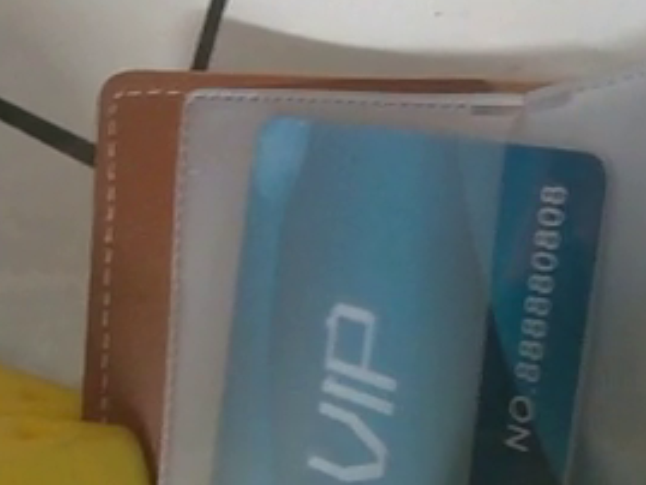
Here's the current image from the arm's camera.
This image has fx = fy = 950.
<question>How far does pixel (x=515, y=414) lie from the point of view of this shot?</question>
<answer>Approximately 9.6 cm</answer>
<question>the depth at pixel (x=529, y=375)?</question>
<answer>Approximately 9.5 cm</answer>
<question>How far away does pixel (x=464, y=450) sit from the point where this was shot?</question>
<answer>Approximately 9.9 cm</answer>
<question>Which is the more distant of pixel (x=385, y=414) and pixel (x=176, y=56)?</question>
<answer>Pixel (x=176, y=56)</answer>
